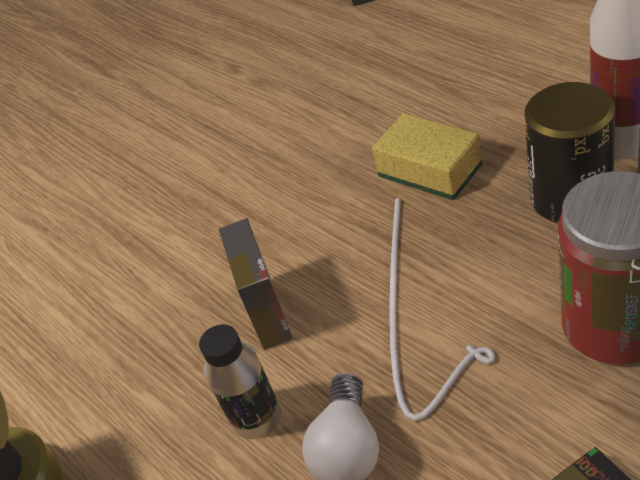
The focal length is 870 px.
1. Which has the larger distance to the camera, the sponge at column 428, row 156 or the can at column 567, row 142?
sponge
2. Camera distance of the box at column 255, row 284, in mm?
713
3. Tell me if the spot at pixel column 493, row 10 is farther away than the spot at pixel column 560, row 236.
yes
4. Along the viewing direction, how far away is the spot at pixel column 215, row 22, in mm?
1180
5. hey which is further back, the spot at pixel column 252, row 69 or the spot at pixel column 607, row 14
spot at pixel column 252, row 69
